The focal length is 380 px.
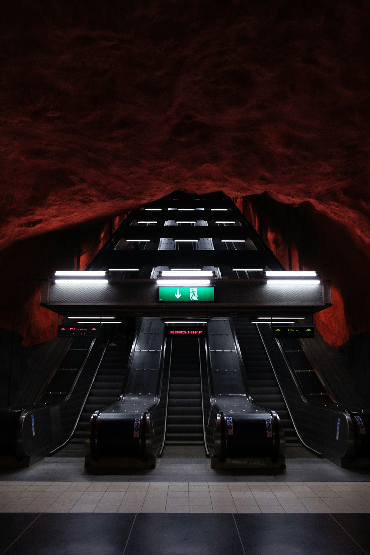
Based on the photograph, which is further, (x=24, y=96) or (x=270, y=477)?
(x=270, y=477)

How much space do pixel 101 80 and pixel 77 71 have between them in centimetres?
29

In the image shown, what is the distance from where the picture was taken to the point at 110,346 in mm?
13914

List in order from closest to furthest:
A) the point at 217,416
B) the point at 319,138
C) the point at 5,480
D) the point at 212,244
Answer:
the point at 319,138 → the point at 5,480 → the point at 217,416 → the point at 212,244

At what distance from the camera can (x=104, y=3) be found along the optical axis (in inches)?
135

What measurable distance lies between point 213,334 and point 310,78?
32.7 ft

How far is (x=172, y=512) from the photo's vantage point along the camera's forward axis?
4.98 m

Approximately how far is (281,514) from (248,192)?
5.63 m

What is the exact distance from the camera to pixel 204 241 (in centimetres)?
1986

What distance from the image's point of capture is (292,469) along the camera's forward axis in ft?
23.8

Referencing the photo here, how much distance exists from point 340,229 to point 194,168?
3979 mm

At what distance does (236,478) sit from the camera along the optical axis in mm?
6703

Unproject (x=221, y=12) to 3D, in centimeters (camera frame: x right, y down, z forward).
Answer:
(34, -247, 354)

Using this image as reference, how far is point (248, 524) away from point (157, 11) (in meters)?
5.61

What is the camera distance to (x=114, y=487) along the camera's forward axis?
6.13 meters

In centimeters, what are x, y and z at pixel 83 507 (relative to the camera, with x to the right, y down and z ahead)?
(-139, 314, 519)

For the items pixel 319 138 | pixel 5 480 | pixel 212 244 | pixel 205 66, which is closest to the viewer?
pixel 205 66

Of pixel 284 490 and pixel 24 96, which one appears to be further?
pixel 284 490

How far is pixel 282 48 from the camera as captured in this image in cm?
400

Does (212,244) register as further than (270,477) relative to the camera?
Yes

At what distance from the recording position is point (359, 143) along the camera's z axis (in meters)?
5.31

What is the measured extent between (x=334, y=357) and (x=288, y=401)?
2517 millimetres

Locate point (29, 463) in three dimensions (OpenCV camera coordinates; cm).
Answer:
(-305, 363, 744)
